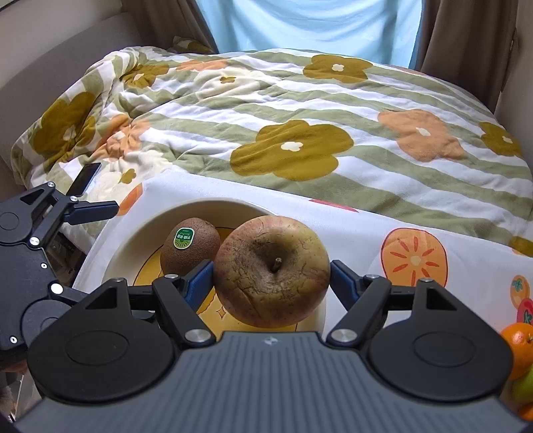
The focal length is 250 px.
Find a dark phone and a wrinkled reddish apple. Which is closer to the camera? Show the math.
Dark phone: at (82, 181), depth ≈ 61.0 cm
Wrinkled reddish apple: at (270, 274), depth ≈ 12.1 cm
Compare the depths: 12.1 < 61.0
Closer to the camera: wrinkled reddish apple
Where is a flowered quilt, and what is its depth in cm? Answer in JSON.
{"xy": [395, 142], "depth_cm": 59.9}
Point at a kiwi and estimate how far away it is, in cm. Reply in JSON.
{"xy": [180, 256], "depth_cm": 19.8}
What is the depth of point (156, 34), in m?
1.210
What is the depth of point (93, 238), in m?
0.491
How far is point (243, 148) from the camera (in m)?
0.636
